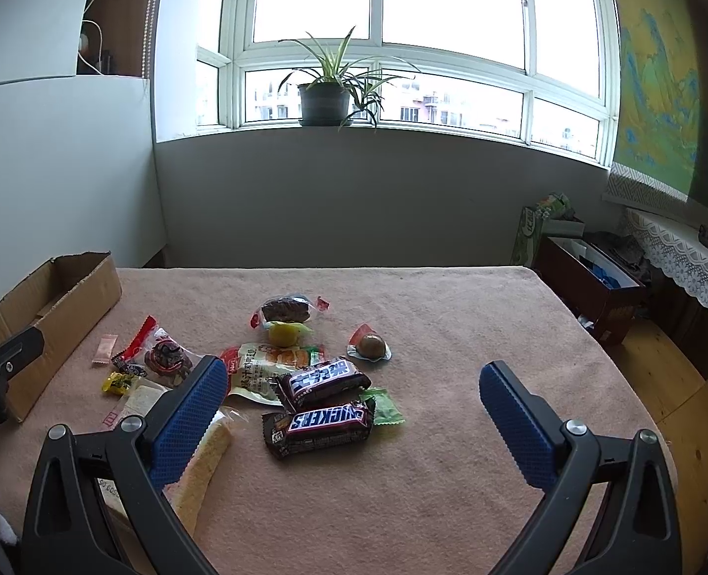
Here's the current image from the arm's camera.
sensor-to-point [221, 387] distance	3.9 inches
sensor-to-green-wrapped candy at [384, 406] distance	8.7 inches
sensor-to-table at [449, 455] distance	7.2 inches
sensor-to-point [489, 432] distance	7.8 inches
